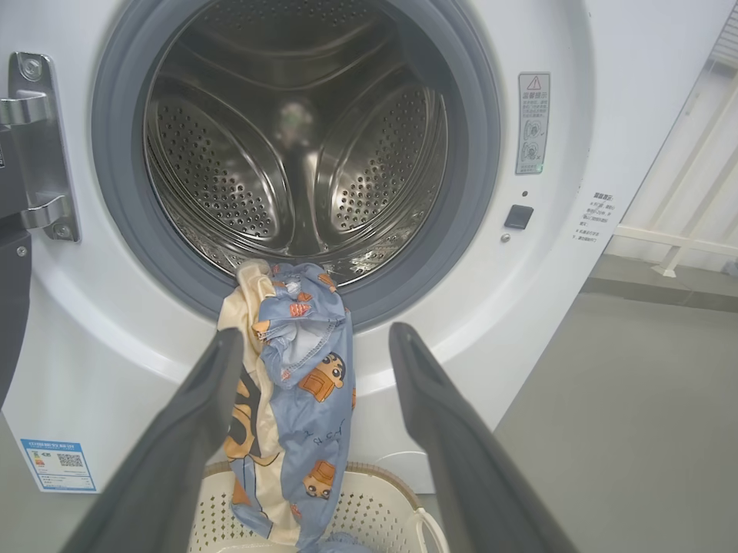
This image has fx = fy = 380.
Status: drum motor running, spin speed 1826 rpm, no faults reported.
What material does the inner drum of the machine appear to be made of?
The inner drum appears to be made of shiny metal.

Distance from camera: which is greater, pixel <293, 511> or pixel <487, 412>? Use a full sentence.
Comparing how far pixel <293, 511> and pixel <487, 412> are from the camera, the farther is pixel <487, 412>.

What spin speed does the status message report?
1826 rpm.

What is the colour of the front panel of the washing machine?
The front panel of the washing machine is white.

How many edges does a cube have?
Twelve edges.

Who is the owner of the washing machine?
The photo cannot show that.

